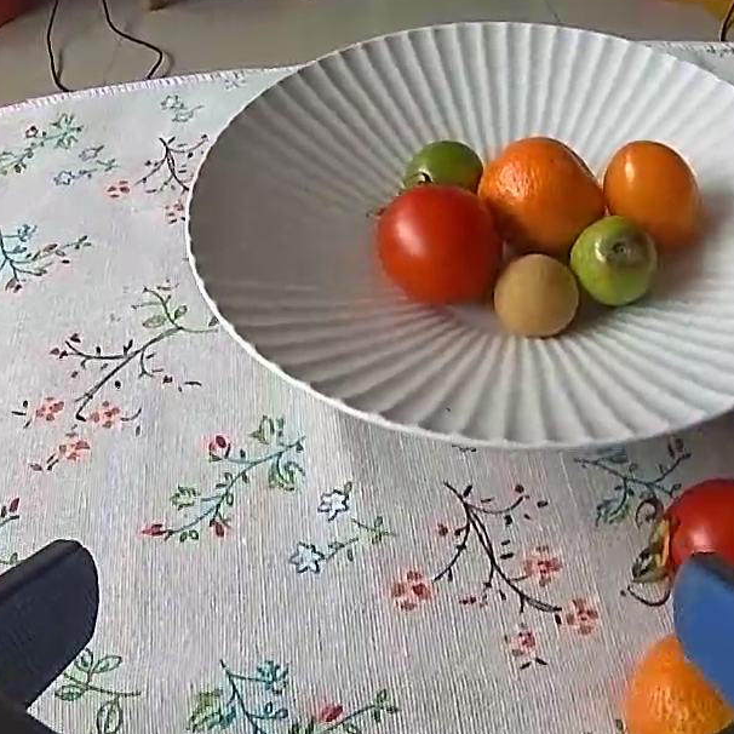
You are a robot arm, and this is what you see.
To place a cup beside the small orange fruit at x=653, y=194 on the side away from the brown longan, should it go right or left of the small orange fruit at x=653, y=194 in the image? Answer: Right.
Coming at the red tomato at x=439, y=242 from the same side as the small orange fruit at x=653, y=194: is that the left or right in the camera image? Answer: Right.
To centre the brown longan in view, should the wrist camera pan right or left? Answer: Right.
